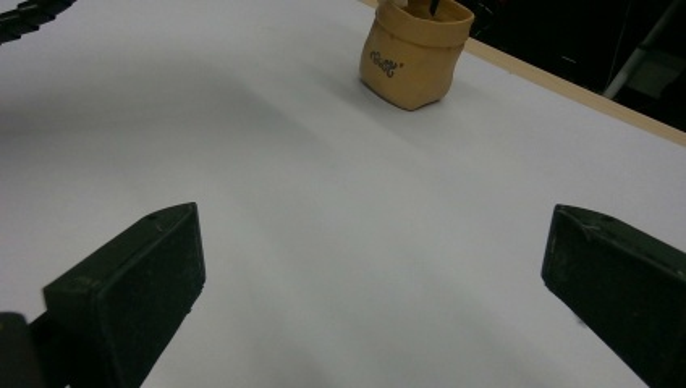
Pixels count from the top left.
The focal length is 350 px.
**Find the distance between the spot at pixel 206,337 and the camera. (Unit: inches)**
6.1 in

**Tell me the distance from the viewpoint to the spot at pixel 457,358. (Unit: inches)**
6.4 in

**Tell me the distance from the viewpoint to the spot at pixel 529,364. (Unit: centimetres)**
16.3 cm

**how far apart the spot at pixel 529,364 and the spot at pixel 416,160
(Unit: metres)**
0.146 m

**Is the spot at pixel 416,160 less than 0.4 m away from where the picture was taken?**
Yes

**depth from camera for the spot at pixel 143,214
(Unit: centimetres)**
20.0 cm

